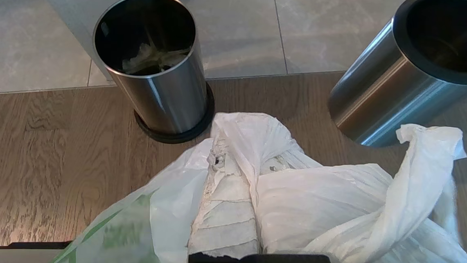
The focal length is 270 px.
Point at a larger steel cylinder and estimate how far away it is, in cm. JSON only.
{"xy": [402, 73], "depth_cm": 51.8}
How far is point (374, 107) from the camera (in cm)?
61.2
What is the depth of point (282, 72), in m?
0.805
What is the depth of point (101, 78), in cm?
80.6
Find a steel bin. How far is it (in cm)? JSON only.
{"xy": [157, 81], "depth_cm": 47.2}
